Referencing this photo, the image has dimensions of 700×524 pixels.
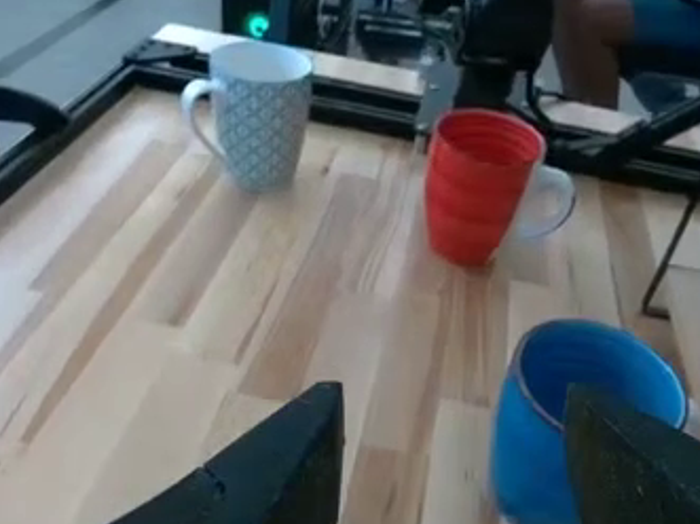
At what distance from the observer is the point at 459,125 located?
0.541m

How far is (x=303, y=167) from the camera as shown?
657 millimetres

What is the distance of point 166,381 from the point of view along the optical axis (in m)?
0.435

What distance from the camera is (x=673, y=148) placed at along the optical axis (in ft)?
2.410

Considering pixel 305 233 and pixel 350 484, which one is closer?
pixel 350 484

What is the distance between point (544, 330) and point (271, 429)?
0.288m

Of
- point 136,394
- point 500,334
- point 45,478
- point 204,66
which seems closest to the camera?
point 45,478

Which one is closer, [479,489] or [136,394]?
[479,489]

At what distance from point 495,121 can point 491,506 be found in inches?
11.97

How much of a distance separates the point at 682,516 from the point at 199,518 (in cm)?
4.9

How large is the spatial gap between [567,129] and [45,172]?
20.49 inches

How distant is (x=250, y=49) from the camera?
2.008 ft

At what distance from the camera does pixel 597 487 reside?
0.089 m

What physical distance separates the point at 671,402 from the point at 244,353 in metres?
0.266

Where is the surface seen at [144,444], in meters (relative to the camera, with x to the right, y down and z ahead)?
(-0.116, 0.105, 0.396)

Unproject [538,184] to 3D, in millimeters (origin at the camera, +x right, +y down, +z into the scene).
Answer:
(145, -59, 522)

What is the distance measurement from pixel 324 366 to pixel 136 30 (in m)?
2.977

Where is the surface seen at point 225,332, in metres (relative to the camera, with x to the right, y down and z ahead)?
(-0.084, 0.049, 0.474)

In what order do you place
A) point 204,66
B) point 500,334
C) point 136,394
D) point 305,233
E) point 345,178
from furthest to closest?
point 204,66 → point 345,178 → point 305,233 → point 500,334 → point 136,394

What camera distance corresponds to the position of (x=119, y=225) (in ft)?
1.830

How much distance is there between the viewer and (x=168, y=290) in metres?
0.502

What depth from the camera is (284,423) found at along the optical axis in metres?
0.087

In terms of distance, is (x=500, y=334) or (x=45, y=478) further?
(x=500, y=334)
